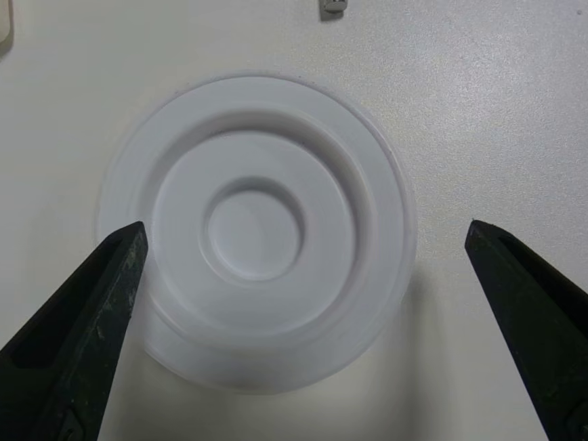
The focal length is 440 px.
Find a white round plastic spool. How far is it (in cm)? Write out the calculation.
Location: (255, 173)
Edge pixels: (204, 83), (315, 381)
Size in the image = √((315 - 204)² + (381 - 83)²) = 318 px
Real size ≈ 10.0 cm
Distance from the camera = focal length × real size / size in the image = 440 × 10.0 / 318 = 13.8 cm
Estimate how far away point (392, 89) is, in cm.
16.3
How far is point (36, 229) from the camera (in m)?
0.188
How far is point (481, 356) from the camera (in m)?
0.159
